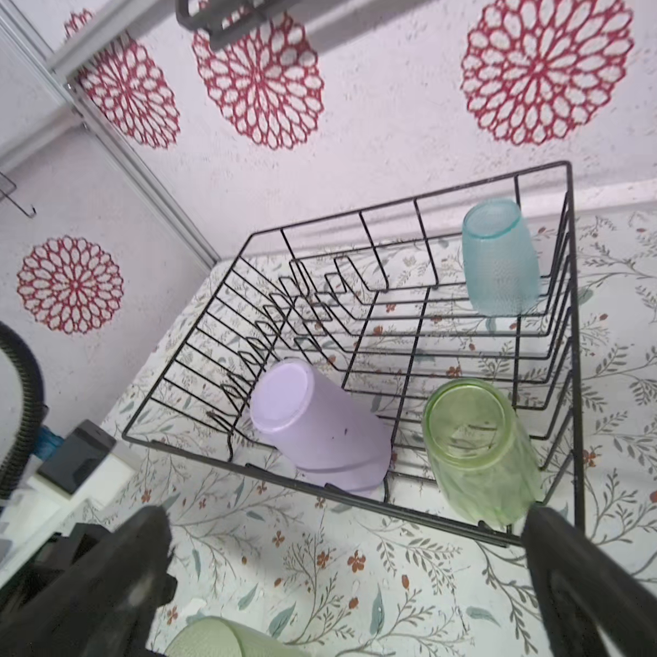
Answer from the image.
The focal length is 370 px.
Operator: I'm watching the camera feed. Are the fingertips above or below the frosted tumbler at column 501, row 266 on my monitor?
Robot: below
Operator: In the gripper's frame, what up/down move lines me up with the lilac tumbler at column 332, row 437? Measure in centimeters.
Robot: 12.4 down
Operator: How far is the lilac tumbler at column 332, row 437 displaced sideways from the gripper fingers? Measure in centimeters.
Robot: 1.0 to the left
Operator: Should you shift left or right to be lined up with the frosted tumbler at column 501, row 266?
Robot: right
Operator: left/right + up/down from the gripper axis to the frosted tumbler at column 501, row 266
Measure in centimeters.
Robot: 15.3 to the right, 3.4 down
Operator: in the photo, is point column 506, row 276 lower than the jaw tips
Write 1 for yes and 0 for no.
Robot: 0
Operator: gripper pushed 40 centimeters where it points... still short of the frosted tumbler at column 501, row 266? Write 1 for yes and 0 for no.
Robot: 0
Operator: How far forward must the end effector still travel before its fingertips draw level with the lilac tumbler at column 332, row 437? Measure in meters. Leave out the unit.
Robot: 0.160
